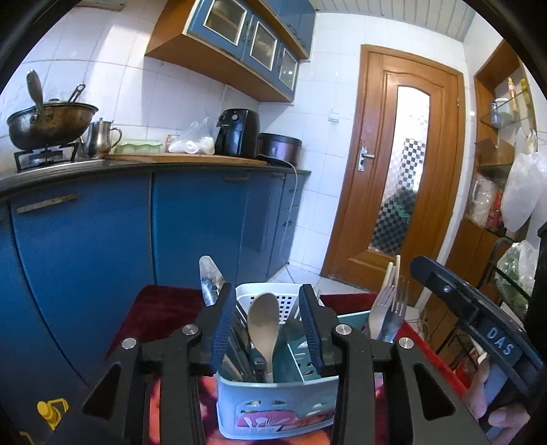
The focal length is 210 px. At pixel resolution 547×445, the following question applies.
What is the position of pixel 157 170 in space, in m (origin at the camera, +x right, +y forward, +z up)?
(-0.288, 0.473, 0.165)

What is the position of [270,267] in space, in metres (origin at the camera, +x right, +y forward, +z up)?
(0.011, 1.440, -0.225)

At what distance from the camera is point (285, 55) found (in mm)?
1088

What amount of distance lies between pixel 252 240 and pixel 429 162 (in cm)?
131.6

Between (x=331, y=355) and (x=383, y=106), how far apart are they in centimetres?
164.1

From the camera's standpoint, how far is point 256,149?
45.54 inches

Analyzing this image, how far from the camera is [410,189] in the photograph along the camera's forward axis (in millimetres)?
1228

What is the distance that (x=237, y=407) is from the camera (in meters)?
0.12

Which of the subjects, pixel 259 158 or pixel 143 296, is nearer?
pixel 143 296

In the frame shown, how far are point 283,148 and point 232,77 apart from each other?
0.58 metres

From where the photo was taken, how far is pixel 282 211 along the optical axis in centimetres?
132.2

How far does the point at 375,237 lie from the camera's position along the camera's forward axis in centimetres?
143.5

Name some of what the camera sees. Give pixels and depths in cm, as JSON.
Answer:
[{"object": "wooden spoon", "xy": [263, 325], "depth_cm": 15.3}, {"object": "white perforated basket", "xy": [284, 301], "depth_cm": 32.4}, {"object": "steel blade", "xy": [209, 279], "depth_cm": 15.0}, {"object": "dark red cloth", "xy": [161, 315], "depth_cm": 31.3}, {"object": "pale blue caddy", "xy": [274, 407], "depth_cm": 12.1}]

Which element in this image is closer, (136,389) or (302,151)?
(136,389)

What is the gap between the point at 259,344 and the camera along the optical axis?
5.94 inches

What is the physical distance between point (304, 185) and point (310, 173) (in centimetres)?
10.5

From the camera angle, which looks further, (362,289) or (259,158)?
(362,289)

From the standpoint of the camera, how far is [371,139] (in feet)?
4.12
